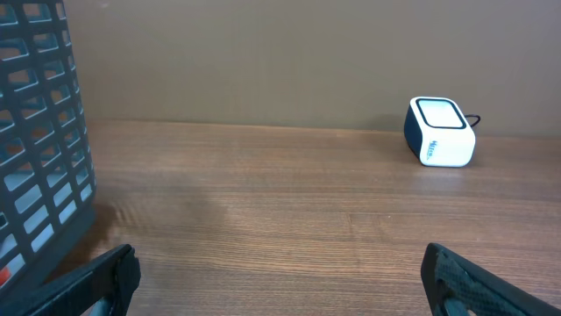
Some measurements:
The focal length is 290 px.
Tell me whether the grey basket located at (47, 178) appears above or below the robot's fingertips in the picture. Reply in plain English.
The grey basket located at (47, 178) appears above the robot's fingertips in the picture.
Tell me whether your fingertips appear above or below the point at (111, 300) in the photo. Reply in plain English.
In the photo, the fingertips are above the point at (111, 300).
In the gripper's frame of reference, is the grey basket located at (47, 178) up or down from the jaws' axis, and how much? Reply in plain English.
In the end effector's frame, the vertical correction needed to align with the grey basket located at (47, 178) is 64 mm down.
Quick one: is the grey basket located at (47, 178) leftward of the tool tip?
Yes
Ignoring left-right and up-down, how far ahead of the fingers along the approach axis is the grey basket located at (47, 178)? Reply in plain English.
Ignoring sideways offset, the grey basket located at (47, 178) is ahead of the fingertips along the gripper's axis by 163 mm.
